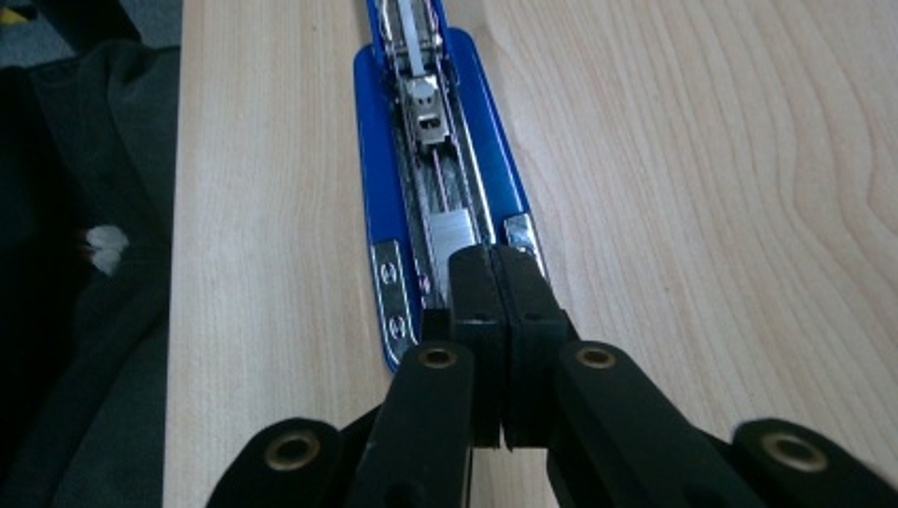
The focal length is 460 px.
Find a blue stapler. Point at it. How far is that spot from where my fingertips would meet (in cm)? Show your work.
Where the fingertips would meet: pixel (484, 280), depth ≈ 11.2 cm
Blue stapler: pixel (443, 191), depth ≈ 13.9 cm
Forward = object depth − fingertip depth = 13.9 − 11.2 = 2.7 cm
Right of the fingertips ≈ -1.0 cm
Down from the fingertips ≈ -2.5 cm
Straight-line distance = √(forward² + right² + down²) = √(2.7² + (-1.0)² + (-2.5)²) = 3.8 cm
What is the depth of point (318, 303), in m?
0.161
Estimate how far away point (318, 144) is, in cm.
18.0
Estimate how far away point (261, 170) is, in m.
0.179
